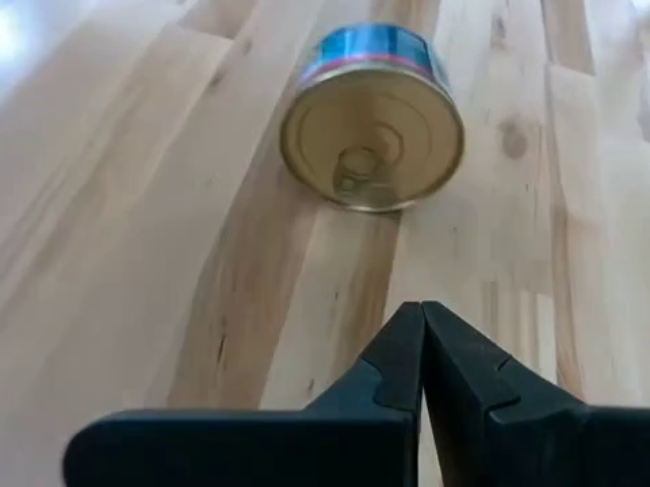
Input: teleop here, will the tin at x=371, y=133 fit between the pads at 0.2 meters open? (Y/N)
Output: Y
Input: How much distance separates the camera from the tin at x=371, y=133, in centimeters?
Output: The tin at x=371, y=133 sits about 20.0 centimeters away.
